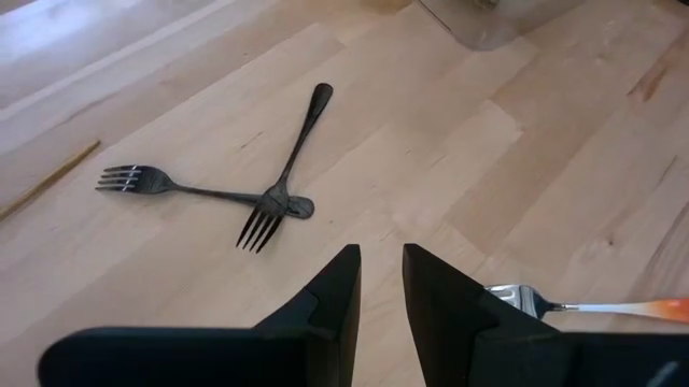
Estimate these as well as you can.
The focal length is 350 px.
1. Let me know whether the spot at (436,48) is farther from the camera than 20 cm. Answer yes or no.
yes
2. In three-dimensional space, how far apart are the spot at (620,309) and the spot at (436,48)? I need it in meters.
About 0.281 m, straight-line.
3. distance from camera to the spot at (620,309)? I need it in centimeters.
The depth is 25.0 cm.
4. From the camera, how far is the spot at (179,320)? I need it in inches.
Its depth is about 9.5 in.
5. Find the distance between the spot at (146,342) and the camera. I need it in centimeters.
The spot at (146,342) sits about 3.5 cm away.
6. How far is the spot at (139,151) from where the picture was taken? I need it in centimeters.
The camera is 29.3 cm from the spot at (139,151).
